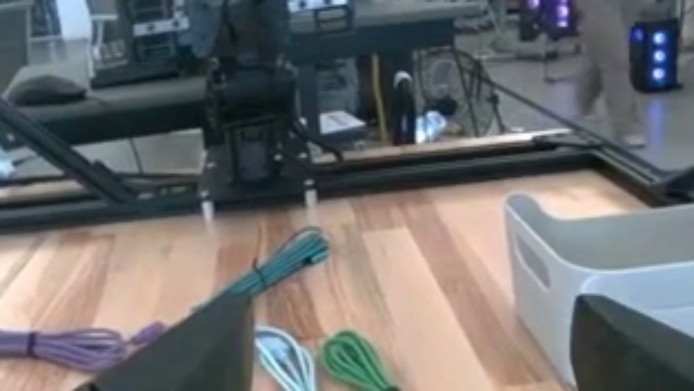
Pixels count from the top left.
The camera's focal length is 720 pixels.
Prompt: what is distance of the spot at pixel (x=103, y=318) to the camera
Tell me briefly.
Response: The depth is 21.5 inches.

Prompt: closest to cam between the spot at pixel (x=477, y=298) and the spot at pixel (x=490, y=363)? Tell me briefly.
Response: The spot at pixel (x=490, y=363) is nearer.

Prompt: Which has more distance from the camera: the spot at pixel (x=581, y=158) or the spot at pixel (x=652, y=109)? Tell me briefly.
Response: My answer is the spot at pixel (x=652, y=109).

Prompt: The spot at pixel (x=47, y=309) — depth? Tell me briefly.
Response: The spot at pixel (x=47, y=309) sits about 22.3 inches away.

